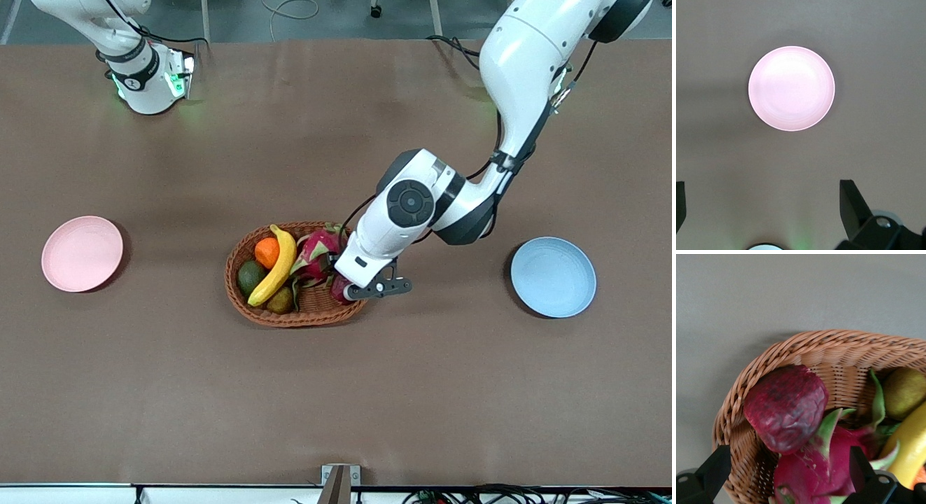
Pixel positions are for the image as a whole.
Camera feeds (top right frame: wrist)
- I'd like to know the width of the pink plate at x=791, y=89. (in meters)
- 0.197 meters
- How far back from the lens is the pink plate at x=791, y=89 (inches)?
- 24.0 inches
